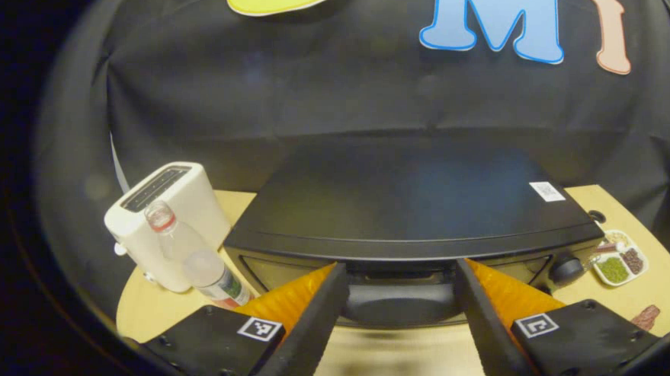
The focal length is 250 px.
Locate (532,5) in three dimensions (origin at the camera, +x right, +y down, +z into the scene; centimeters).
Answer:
(36.9, -41.9, 22.6)

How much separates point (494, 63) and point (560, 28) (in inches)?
8.82

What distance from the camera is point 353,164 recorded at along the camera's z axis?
0.277 m

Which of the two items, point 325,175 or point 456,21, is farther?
point 456,21

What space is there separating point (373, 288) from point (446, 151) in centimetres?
22.2

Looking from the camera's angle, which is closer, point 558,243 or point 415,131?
point 558,243

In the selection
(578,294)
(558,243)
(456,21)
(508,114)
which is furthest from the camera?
(508,114)

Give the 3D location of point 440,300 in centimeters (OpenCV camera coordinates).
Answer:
(6.2, 8.6, 13.2)

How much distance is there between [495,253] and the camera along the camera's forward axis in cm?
14.0

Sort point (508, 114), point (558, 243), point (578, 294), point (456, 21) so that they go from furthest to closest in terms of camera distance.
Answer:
point (508, 114), point (456, 21), point (578, 294), point (558, 243)

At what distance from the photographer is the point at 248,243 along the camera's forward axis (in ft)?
0.605

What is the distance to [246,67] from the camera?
1.365 ft

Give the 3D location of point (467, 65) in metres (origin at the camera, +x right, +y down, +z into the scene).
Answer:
(0.237, -0.259, 0.350)

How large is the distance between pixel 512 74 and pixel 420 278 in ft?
1.533

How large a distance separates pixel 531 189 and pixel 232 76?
0.552m

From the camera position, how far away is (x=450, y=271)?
0.499ft

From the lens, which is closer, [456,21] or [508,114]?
[456,21]

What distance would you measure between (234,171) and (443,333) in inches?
22.14

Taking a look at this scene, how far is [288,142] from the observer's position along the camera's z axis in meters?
0.502

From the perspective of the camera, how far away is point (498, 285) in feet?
0.324

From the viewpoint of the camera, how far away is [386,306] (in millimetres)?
142

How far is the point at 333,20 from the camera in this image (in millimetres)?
342

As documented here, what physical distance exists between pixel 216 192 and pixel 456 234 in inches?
24.25
